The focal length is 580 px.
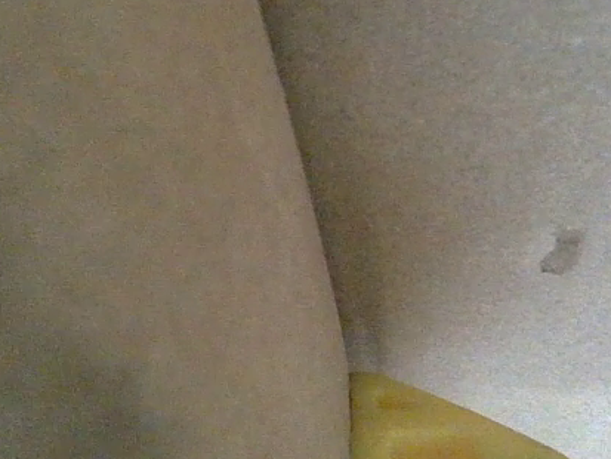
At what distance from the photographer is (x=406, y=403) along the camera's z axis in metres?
0.082

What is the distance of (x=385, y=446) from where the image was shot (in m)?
0.074

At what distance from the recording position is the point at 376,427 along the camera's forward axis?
0.252 feet

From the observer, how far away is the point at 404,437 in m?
0.075
